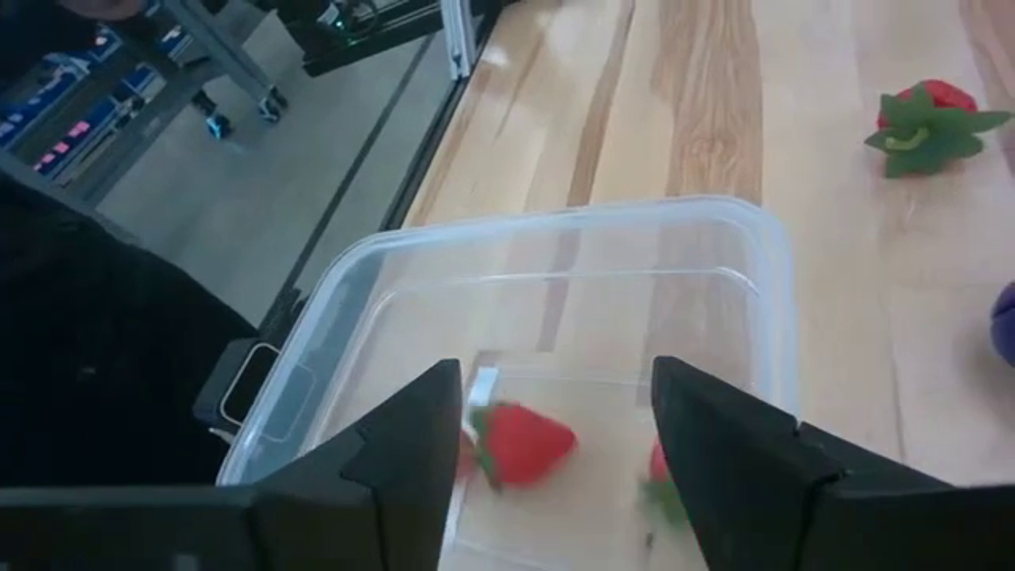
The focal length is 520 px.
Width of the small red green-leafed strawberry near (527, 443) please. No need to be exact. 4 centimetres
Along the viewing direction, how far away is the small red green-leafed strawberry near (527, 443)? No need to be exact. 21 centimetres
